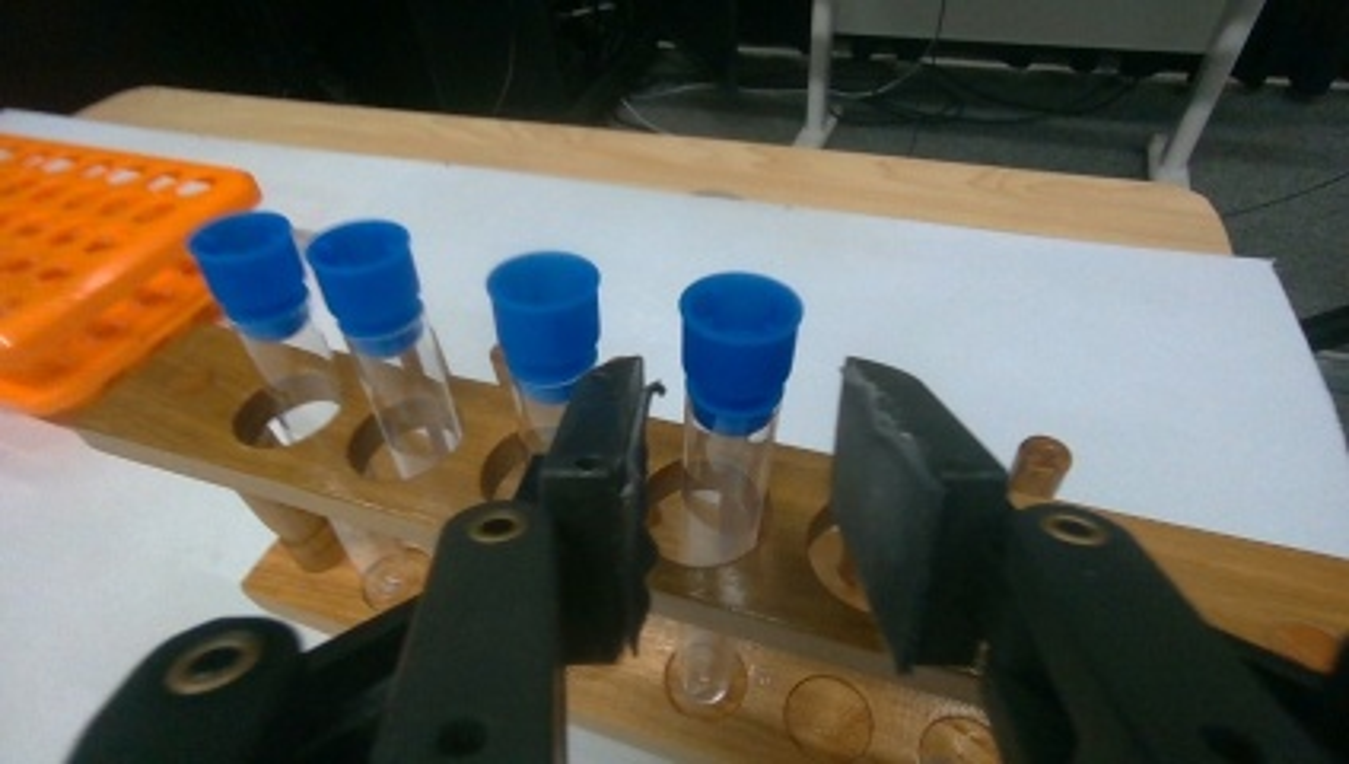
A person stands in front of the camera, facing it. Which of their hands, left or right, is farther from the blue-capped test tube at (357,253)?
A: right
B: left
B: left
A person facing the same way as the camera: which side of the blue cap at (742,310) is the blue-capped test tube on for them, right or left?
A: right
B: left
B: left
